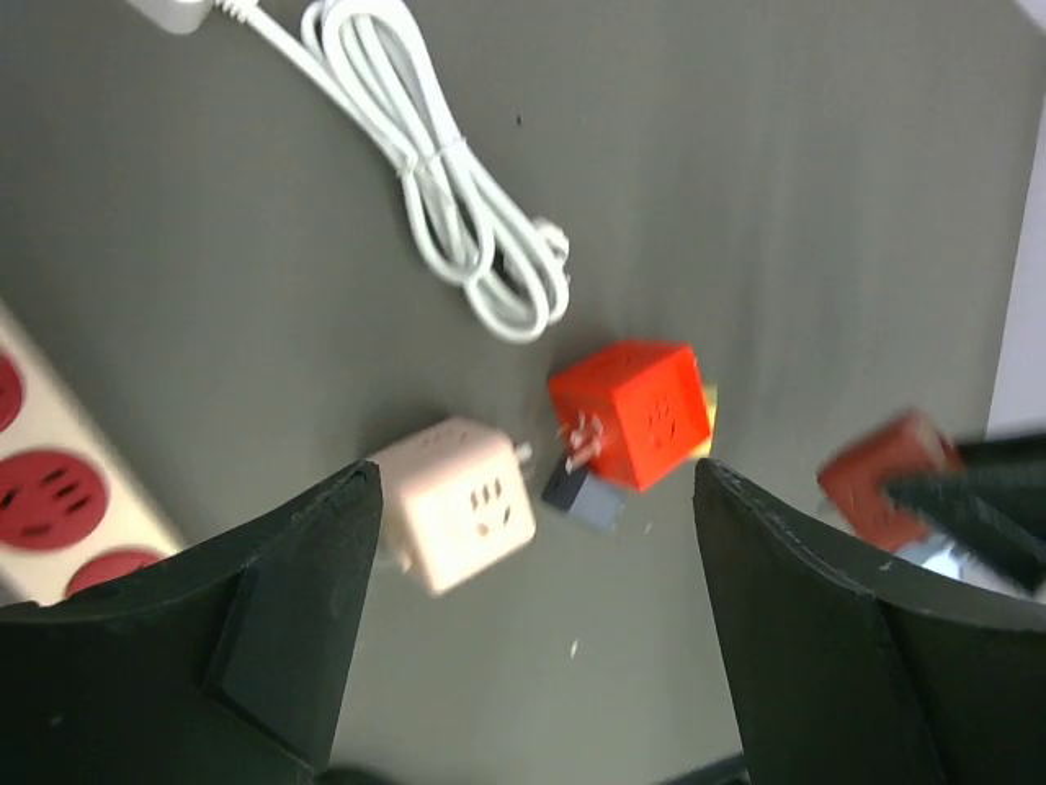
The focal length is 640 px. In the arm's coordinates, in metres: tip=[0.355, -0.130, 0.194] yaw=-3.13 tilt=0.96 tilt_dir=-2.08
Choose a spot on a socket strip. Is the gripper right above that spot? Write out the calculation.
Socket strip: pixel (49, 421)
Where the gripper would land: (320, 410)
Gap right in the image ~ -0.099 m
Gap up in the image ~ 0.005 m
Image right, in the arm's axes = (cos(yaw), sin(yaw)) = (cos(-3.13), sin(-3.13)) = (-1.000, -0.012)
Image up, in the arm's axes = (-sin(yaw), cos(yaw)) = (0.012, -1.000)
Move = gap right * image right + gap up * image up = -0.099 * (-1.000, -0.012) + 0.005 * (0.012, -1.000) = (0.099, -0.004) m
Goal = tip + move = (0.355, -0.130) + (0.099, -0.004) = (0.454, -0.134) m
Length of the move = sqrt(0.099**2 + (-0.004)**2) = 0.099 m
Lined up (within 0.02 m)? 0.099 >= 0.02, so no
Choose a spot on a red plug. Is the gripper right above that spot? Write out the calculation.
Red plug: pixel (630, 401)
Where the gripper would land: (320, 410)
Gap right in the image ~ 0.138 m
Gap up in the image ~ 0.000 m
Image right, in the arm's axes = (cos(yaw), sin(yaw)) = (cos(-3.13), sin(-3.13)) = (-1.000, -0.012)
Image up, in the arm's axes = (-sin(yaw), cos(yaw)) = (0.012, -1.000)
Move = gap right * image right + gap up * image up = 0.138 * (-1.000, -0.012) + 0.000 * (0.012, -1.000) = (-0.138, -0.002) m
Goal = tip + move = (0.355, -0.130) + (-0.138, -0.002) = (0.217, -0.132) m
Length of the move = sqrt((-0.138)**2 + (-0.002)**2) = 0.138 m
Lined up (within 0.02 m)? 0.138 >= 0.02, so no
